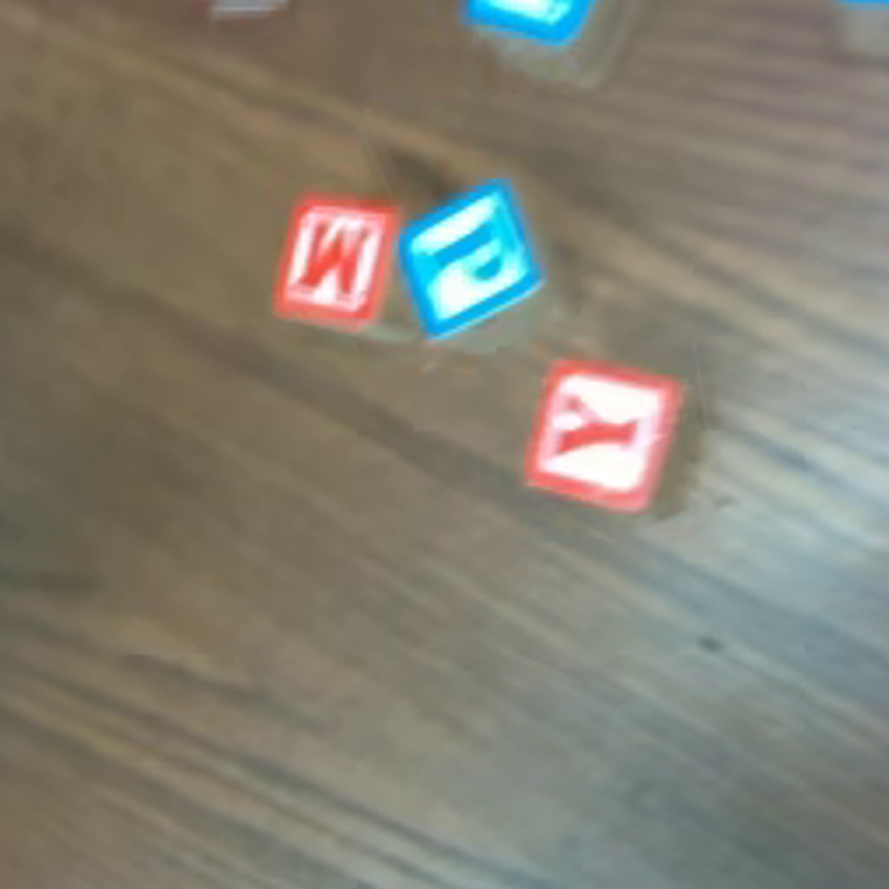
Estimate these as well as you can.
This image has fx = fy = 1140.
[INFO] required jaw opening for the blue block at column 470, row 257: 31 mm
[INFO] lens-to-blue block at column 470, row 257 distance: 273 mm
